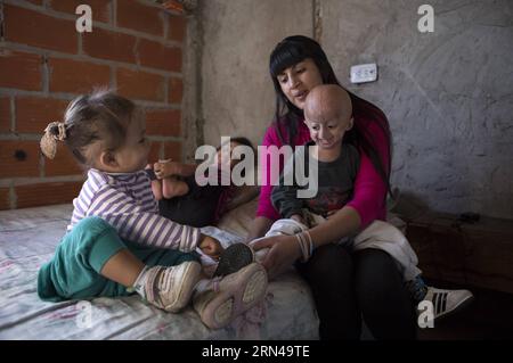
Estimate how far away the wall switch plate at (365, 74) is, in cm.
186.6
